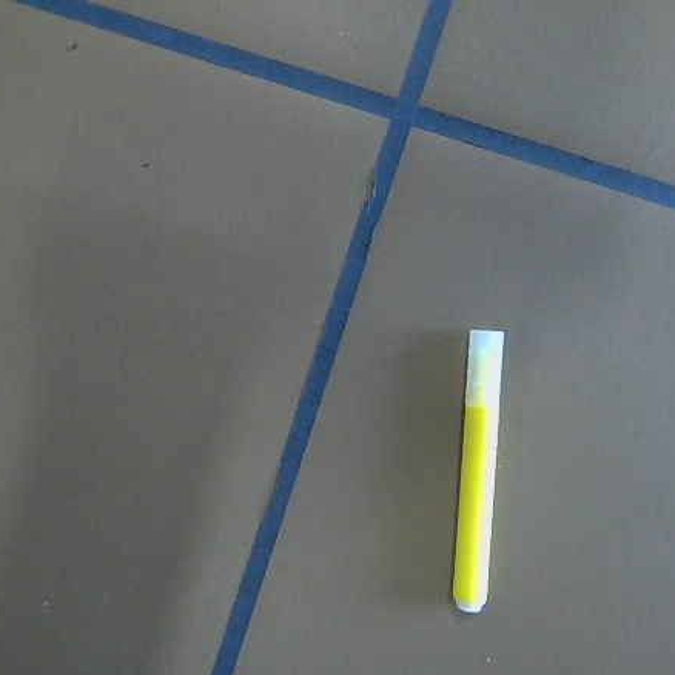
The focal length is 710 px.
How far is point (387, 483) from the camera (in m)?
0.344
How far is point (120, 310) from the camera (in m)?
0.343
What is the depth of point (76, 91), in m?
0.339
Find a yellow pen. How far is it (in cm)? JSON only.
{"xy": [476, 480], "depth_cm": 33.6}
